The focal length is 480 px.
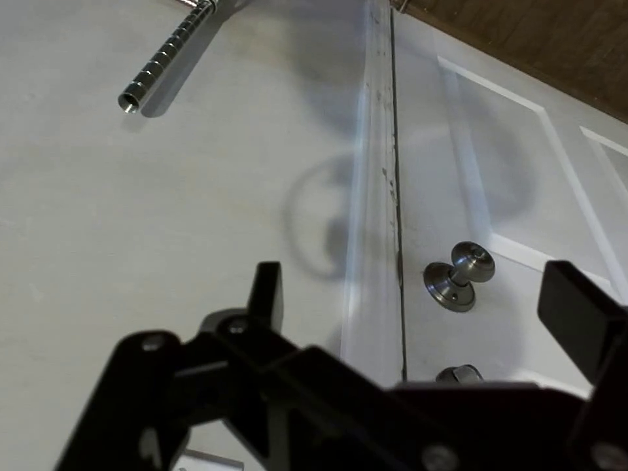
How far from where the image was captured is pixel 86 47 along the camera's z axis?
0.567m

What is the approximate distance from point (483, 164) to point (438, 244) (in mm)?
272

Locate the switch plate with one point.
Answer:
(207, 462)

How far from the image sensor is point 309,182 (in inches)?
22.42

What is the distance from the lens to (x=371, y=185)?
23.88 inches

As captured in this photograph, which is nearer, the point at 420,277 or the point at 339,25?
the point at 420,277

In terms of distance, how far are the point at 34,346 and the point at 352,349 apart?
0.246 m

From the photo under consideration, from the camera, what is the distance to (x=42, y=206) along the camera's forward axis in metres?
0.410

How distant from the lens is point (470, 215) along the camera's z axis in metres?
0.688

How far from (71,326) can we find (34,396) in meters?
0.054

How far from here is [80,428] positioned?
0.277 ft

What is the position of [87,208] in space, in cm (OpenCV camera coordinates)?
(-19.8, -2.4, 42.6)

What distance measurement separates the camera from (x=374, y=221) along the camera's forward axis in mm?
564

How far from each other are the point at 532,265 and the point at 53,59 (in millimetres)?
648

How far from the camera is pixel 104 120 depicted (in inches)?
19.79

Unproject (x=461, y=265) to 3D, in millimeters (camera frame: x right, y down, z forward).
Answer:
(162, 33, 522)

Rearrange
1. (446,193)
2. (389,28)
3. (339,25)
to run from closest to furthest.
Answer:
(446,193) < (339,25) < (389,28)

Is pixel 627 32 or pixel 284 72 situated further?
pixel 627 32
